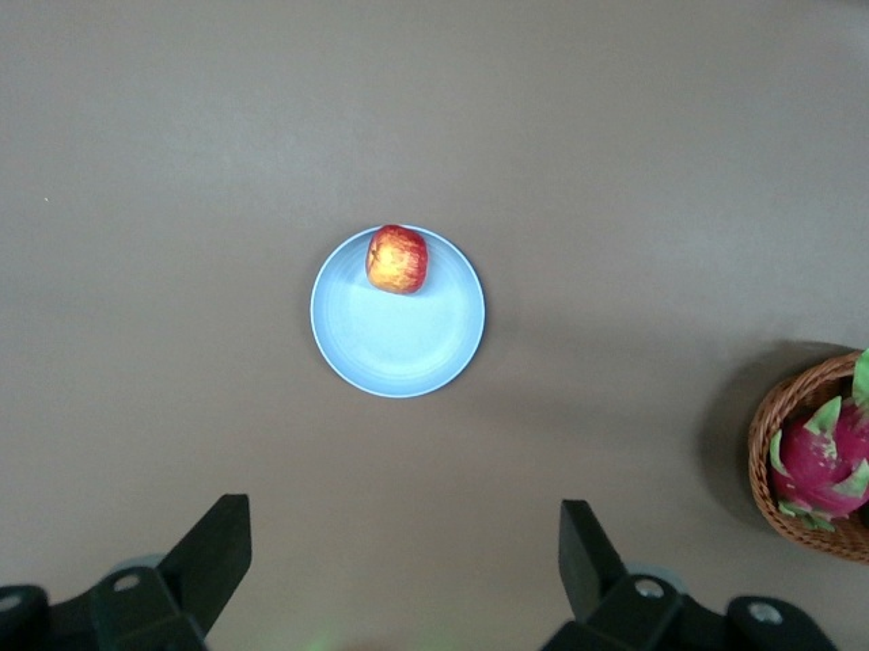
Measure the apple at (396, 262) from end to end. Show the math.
Actual span ≈ 7.2 cm
Opposite edges: (391, 292), (404, 227)
Span in pixels = √((404 - 391)² + (292 - 227)²) = 66 px
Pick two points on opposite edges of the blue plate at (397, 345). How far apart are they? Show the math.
Actual span ≈ 20.3 cm
Opposite edges: (311, 311), (484, 311)
Span in pixels = 484 - 311 = 173 px
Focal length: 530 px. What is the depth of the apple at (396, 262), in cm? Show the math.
Depth = focal length · actual span / span in pixels = 530 · 7.2 / 66 = 57.8 cm
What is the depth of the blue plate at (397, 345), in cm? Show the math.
Depth = focal length · actual span / span in pixels = 530 · 20.3 / 173 = 62.2 cm
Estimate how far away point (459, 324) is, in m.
0.629
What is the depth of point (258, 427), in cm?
66.0
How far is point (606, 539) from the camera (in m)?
0.128
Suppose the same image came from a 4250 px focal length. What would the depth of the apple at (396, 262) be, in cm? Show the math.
Depth = focal length · actual span / span in pixels = 4250 · 7.2 / 66 = 463.6 cm
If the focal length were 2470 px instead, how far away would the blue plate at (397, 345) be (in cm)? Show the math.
Depth = focal length · actual span / span in pixels = 2470 · 20.3 / 173 = 289.8 cm
